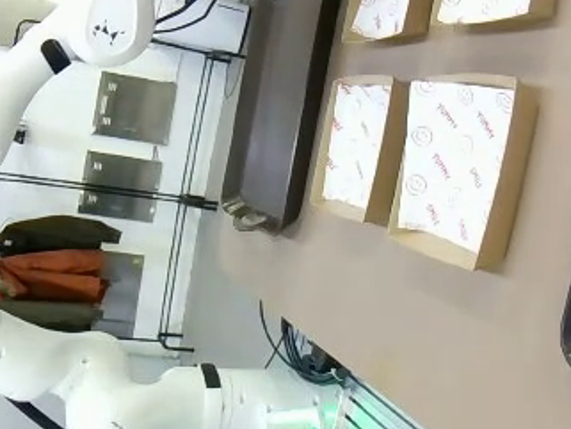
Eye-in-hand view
Depth-wise, which is further back, the surface at (273, 191) or the surface at (45, 207)? Answer: surface at (45, 207)
Need depth of the surface at (306, 269) from the camera. I need it in cm. Digits only. Answer: 77.9
I'm trying to tell which is farther from the camera, the surface at (253, 424) or the surface at (169, 95). Answer: surface at (169, 95)
Given the surface at (527, 193) and the surface at (426, 221), return the one farther from the camera. Answer: surface at (426, 221)
Measure the straight-line distance from the surface at (253, 424) to the surface at (45, 207). I need it in cm. Digits only. Answer: 330.6
What's the distance between the surface at (527, 193) and the surface at (169, 95)? I need it in cm. Digits only. Answer: 382.4
How far would I have to move to get from the surface at (273, 191) to the surface at (306, 269) in a straight line? I need it in cm. Digits only. Answer: 16.9
